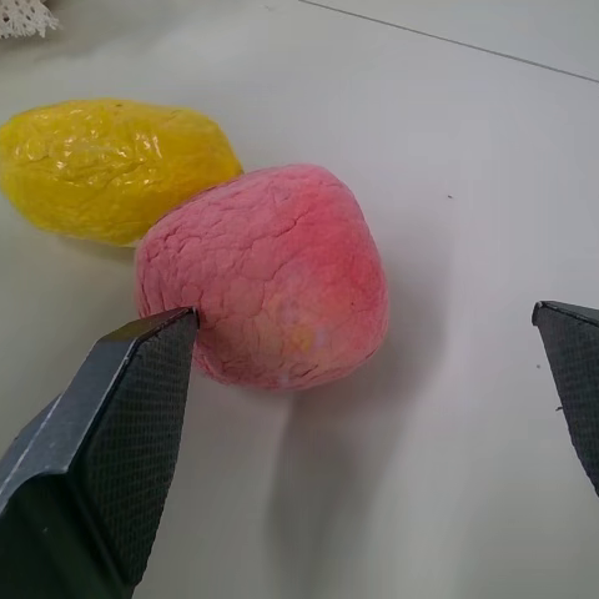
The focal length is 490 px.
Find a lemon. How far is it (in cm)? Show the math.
Pixel: (94, 169)
Edge pixels: (106, 243), (125, 100)
Span in the image = √((125 - 106)² + (243 - 100)²) = 144 px
Physical span ≈ 4.4 cm
Distance from the camera = focal length × physical span / span in the image = 490 × 4.4 / 144 = 15.0 cm
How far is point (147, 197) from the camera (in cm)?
14.3
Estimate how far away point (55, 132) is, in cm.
14.3
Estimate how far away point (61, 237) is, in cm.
17.0
